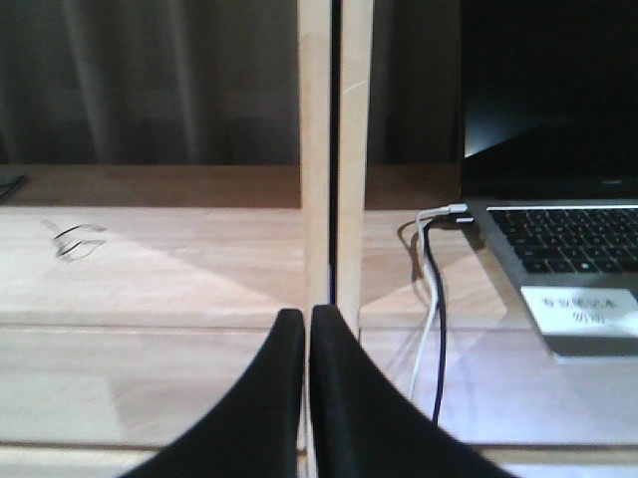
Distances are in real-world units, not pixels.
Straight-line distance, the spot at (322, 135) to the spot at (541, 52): 13 inches.
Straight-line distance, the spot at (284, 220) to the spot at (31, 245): 10 inches.
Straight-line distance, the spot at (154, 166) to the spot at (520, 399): 19 inches.
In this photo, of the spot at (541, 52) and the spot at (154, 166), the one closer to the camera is the spot at (541, 52).
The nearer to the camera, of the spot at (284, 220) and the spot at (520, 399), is the spot at (520, 399).
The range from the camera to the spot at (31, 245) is 19 inches.
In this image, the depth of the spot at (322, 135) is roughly 12 inches.
